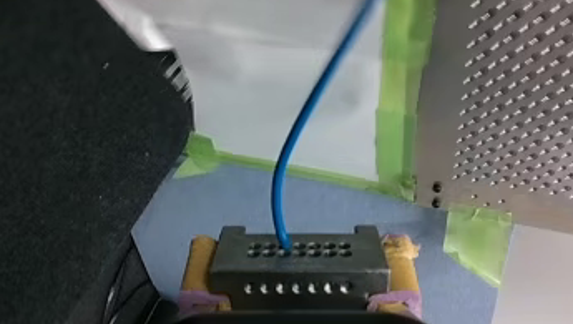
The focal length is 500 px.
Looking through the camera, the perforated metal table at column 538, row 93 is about 0.453 metres away.
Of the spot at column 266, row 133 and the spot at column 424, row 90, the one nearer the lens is the spot at column 424, row 90.
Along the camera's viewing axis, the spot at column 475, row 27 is 0.429 metres out.
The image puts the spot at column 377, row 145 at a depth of 0.580 metres.
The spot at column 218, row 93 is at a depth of 0.608 metres.
